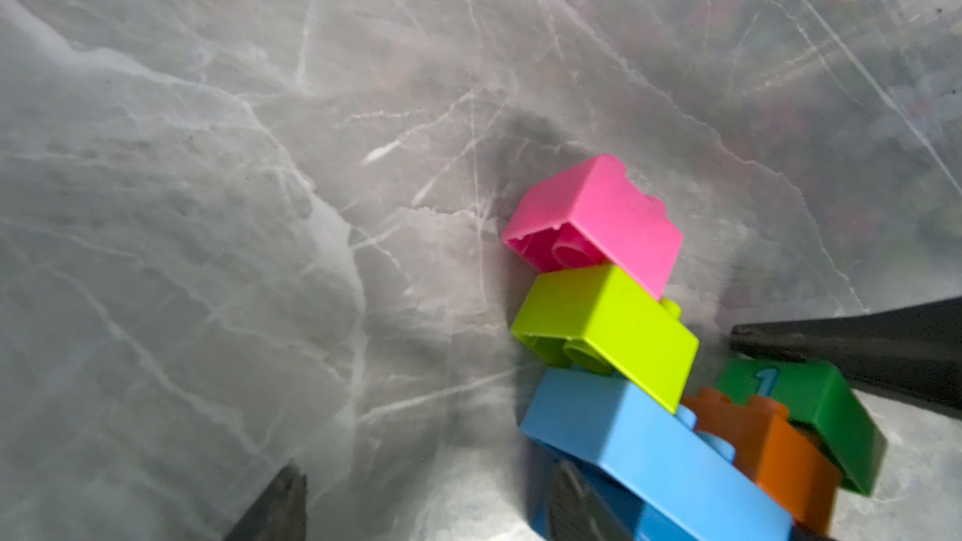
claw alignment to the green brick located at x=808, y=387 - Right: 10 centimetres, then up: 0 centimetres.
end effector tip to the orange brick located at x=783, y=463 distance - 9 centimetres.
